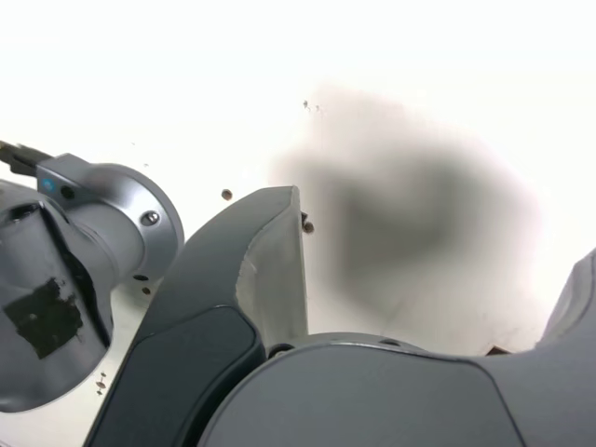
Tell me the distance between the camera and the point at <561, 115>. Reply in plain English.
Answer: About 0.200 metres.
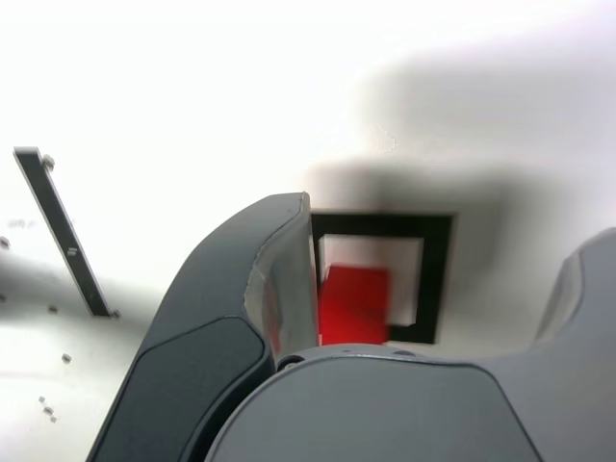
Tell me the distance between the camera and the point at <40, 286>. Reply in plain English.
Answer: About 0.320 metres.
